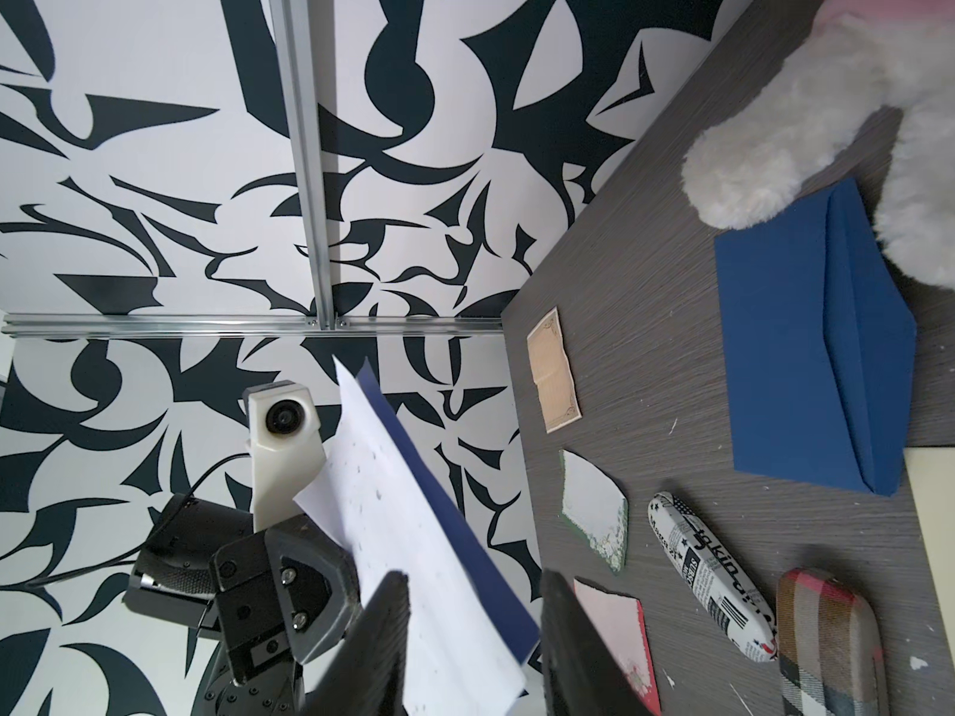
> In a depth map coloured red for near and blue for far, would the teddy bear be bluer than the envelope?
No
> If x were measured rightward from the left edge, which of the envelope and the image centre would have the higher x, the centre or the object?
The object
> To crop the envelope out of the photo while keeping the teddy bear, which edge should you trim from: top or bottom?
Bottom
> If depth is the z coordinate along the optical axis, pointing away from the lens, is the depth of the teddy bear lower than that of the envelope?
Yes
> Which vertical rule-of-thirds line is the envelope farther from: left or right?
Left
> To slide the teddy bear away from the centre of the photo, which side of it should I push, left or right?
Left
